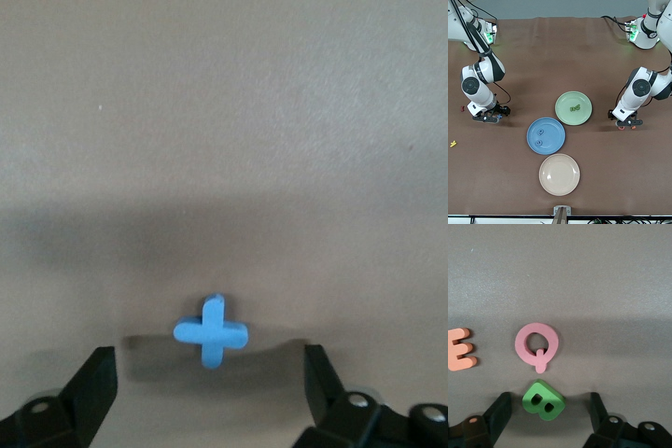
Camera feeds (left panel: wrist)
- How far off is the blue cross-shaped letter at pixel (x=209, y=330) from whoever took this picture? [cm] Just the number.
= 14.5
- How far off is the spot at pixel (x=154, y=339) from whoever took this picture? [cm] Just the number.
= 15.6
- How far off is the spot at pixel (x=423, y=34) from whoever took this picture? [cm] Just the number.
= 13.4
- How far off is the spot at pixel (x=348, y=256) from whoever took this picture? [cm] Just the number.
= 14.7
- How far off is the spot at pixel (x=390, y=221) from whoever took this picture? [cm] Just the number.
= 14.4
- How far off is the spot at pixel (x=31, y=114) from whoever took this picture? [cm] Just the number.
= 14.4
